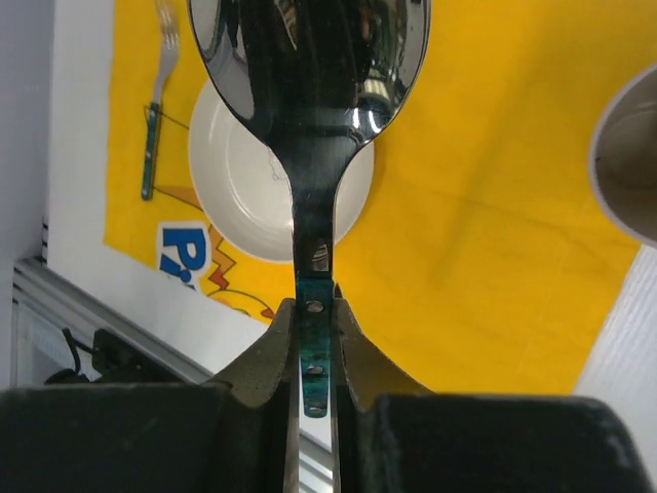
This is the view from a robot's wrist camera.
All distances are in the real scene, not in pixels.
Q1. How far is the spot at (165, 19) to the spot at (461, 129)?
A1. 327 mm

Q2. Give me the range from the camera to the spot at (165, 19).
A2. 415 mm

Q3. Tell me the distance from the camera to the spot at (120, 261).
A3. 532 mm

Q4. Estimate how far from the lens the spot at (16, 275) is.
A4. 651 mm

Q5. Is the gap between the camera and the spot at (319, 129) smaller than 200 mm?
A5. yes

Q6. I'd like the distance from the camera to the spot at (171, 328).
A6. 517 mm

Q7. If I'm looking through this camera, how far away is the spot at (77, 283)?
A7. 586 mm

